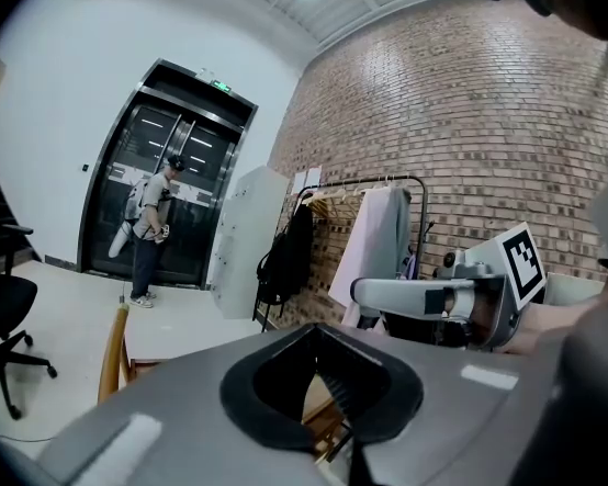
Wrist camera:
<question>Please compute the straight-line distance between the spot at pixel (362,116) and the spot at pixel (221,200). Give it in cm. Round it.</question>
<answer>218 cm</answer>
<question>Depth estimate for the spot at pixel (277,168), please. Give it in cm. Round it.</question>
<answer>238 cm</answer>
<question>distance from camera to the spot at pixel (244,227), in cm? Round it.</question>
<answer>173 cm</answer>
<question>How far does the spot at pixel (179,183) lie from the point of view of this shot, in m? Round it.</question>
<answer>2.04 m</answer>
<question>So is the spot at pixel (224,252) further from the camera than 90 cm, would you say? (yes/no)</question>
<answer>Yes</answer>
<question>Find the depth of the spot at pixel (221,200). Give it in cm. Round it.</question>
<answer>237 cm</answer>
